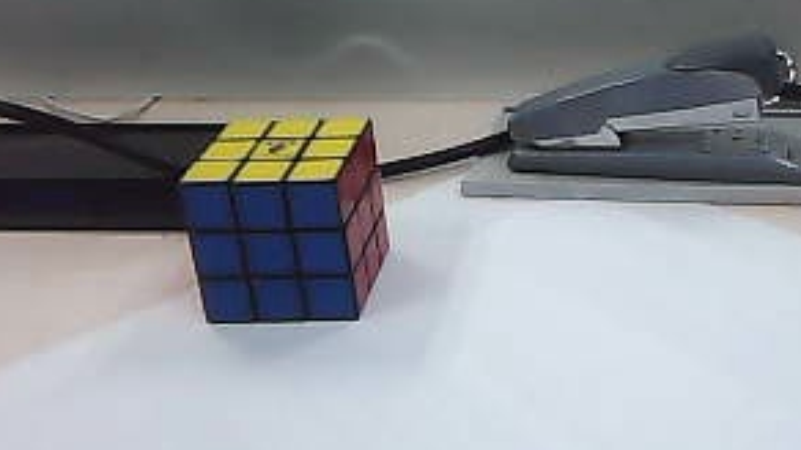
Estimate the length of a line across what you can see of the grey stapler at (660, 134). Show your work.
True span ≈ 4.9 cm
Edge pixels: (659, 176), (664, 61)
Apparent span = √((664 − 659)² + (176 − 61)²) = 115 px
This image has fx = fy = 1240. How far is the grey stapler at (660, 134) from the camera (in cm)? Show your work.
Distance from the camera = focal length × true span ÷ apparent span = 1240 × 4.9 ÷ 115 = 52.8 cm
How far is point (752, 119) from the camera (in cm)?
53.4
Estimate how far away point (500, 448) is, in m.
0.384
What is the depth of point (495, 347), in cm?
43.6
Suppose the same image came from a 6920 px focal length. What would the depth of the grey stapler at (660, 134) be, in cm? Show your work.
Distance from the camera = focal length × true span ÷ apparent span = 6920 × 4.9 ÷ 115 = 294.9 cm
